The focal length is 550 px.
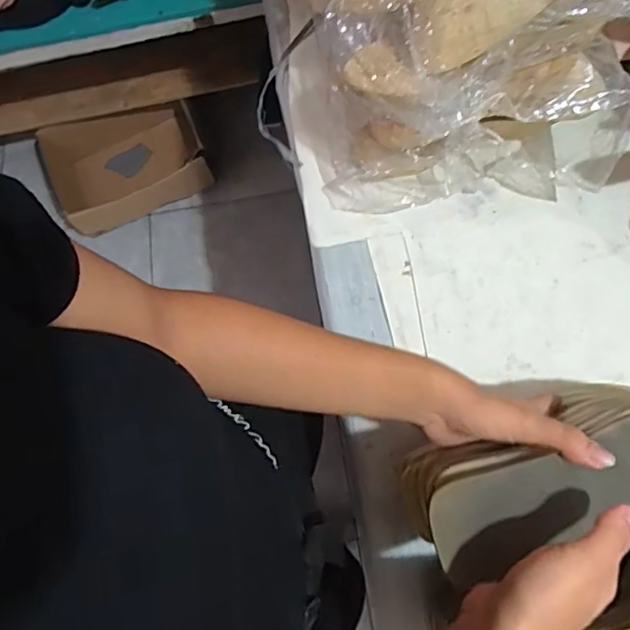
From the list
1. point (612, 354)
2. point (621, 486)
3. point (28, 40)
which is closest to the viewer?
point (621, 486)

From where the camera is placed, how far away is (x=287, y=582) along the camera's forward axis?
38.8 centimetres

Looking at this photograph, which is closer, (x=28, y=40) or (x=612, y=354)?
(x=612, y=354)

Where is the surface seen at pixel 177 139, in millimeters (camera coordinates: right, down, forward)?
(-391, -512, 1502)

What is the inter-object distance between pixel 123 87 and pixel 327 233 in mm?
993

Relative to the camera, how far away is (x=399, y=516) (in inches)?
21.48

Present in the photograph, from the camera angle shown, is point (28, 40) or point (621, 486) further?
point (28, 40)

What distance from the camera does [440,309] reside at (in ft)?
1.88

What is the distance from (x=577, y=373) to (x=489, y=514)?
24.1 centimetres

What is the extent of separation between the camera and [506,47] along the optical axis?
1.373 ft

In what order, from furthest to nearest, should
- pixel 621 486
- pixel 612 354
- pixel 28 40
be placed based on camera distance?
pixel 28 40 > pixel 612 354 > pixel 621 486

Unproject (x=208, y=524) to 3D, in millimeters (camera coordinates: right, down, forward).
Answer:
(-57, 107, 331)

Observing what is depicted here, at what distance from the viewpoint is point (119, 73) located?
128.6cm

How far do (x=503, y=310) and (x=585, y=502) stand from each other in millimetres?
236

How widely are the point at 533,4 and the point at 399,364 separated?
29.1 centimetres

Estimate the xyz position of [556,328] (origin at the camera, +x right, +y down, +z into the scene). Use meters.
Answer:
(0.244, 0.006, 0.565)

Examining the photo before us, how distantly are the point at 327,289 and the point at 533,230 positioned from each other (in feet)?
0.77

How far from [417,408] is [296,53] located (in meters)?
0.46

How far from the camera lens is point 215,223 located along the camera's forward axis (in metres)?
1.46

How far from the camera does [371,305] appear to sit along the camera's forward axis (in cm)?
57.4

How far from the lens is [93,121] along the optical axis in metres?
1.40

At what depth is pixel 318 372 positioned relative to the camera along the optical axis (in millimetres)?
397
